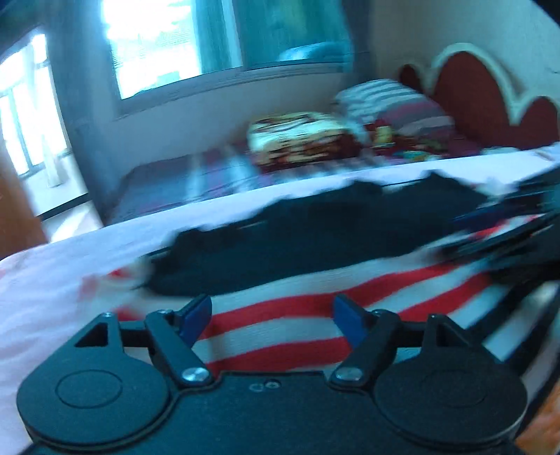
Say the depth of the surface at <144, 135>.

about 138.5cm

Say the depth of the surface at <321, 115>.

about 126.2cm

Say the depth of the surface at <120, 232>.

about 31.2cm

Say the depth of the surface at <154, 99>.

about 132.4cm

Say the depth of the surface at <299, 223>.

about 26.8cm

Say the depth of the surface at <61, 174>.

about 233.8cm

